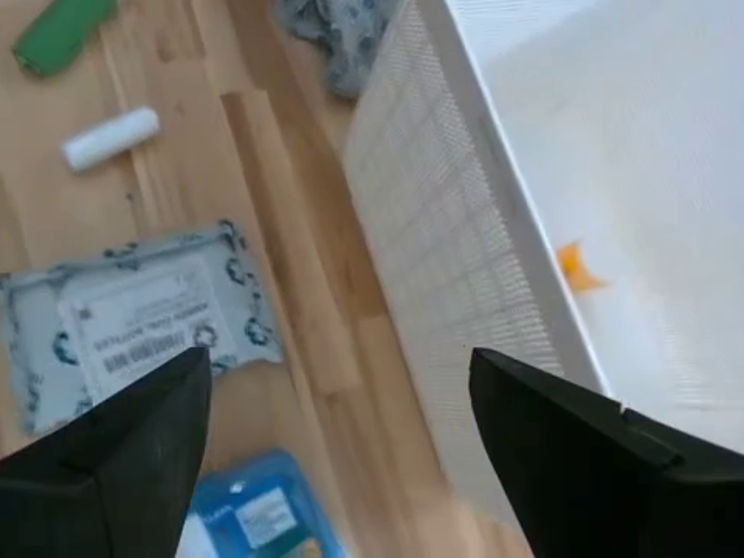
[request] How far must the fingertips go to be at the wipes pack at 138,324? Answer in cm.
[reply] ~26.5 cm
[request] How far is the blue box at 259,512 from my fingertips? Answer in cm.
[reply] ~26.3 cm
